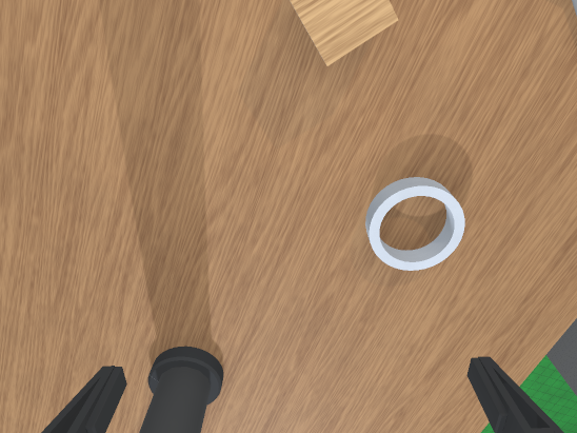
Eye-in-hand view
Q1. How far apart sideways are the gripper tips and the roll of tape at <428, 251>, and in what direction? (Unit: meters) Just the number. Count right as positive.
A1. 0.141

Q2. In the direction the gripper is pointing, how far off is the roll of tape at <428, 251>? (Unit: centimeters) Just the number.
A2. 27.8

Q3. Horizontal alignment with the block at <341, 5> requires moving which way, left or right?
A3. right

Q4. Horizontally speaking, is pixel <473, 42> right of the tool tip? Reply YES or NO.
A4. YES.

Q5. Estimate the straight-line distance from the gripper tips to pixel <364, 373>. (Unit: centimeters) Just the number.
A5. 44.0

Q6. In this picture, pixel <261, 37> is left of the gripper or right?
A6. left

